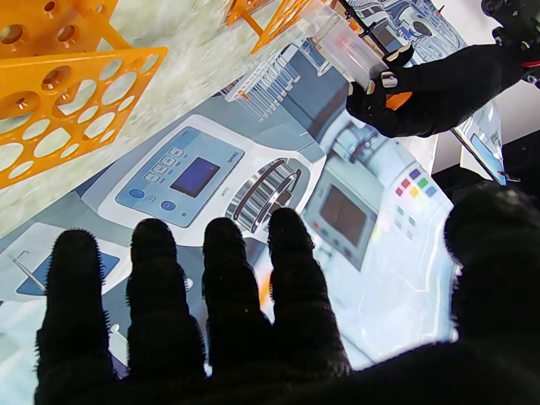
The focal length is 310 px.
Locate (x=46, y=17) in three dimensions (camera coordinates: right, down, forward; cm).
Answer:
(-12.8, -10.6, 16.2)

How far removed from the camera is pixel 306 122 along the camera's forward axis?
1197mm

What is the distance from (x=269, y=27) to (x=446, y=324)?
1125mm

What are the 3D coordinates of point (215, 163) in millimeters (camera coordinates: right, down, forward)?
(-148, -103, 814)

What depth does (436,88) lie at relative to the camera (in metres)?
0.300

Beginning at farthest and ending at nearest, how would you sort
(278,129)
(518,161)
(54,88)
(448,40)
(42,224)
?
1. (518,161)
2. (448,40)
3. (278,129)
4. (42,224)
5. (54,88)

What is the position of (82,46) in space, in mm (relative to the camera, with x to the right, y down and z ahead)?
(-130, -108, 200)

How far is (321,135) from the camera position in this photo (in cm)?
121.9

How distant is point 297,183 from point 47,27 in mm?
848

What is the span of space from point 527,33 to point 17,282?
71.7 centimetres

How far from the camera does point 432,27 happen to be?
2384 millimetres

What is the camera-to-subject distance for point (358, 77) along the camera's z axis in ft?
1.022

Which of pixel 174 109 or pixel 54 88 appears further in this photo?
pixel 174 109

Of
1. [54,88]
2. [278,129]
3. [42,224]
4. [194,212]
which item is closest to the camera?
[54,88]

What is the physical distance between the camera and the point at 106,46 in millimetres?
235

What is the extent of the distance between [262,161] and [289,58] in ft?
1.809

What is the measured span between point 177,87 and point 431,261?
1.166 metres

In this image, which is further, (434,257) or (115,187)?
(434,257)

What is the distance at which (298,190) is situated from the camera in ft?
3.183

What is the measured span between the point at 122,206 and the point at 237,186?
30.6cm

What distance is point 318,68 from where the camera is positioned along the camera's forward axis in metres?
1.277

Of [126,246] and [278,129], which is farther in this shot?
[278,129]

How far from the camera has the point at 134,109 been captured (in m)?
0.380
